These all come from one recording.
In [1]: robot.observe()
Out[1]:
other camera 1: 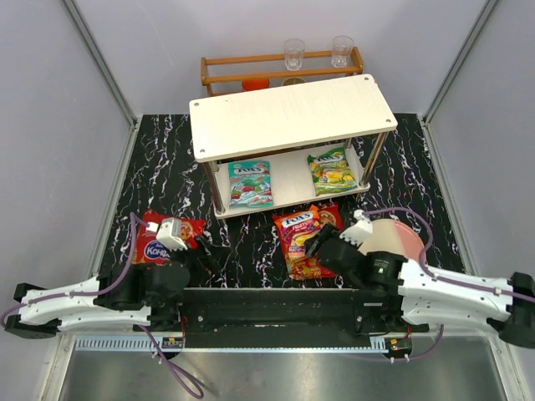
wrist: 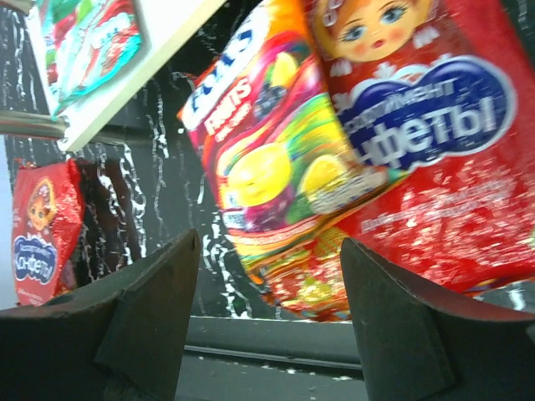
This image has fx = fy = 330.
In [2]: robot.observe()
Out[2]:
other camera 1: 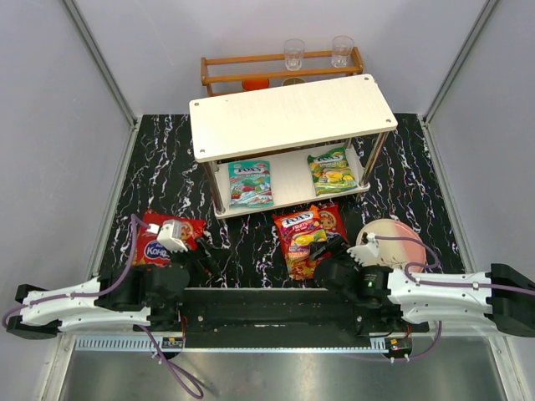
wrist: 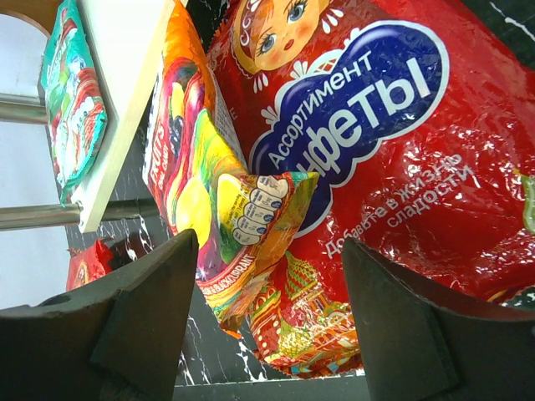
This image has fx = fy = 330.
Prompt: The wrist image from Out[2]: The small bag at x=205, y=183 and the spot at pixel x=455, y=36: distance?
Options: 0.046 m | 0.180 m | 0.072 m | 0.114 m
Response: 0.114 m

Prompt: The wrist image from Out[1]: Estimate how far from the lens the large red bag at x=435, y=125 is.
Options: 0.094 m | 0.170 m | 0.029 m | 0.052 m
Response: 0.170 m

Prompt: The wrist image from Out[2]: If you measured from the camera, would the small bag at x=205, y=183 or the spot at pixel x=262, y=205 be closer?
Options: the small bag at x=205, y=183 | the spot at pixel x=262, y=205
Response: the spot at pixel x=262, y=205

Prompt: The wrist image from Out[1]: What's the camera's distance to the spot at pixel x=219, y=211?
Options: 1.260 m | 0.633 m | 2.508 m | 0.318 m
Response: 0.318 m

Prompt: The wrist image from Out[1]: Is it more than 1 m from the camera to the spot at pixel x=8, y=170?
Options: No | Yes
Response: No

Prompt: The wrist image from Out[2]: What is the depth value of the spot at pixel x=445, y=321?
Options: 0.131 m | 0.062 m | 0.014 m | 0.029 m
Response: 0.062 m

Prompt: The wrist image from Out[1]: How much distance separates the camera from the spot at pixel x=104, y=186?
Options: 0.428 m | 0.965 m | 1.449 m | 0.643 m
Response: 0.428 m

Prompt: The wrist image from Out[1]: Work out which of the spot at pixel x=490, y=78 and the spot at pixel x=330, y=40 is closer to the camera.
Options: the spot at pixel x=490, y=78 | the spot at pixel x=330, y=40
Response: the spot at pixel x=490, y=78

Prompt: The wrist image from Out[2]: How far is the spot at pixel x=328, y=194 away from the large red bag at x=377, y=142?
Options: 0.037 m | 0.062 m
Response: 0.037 m

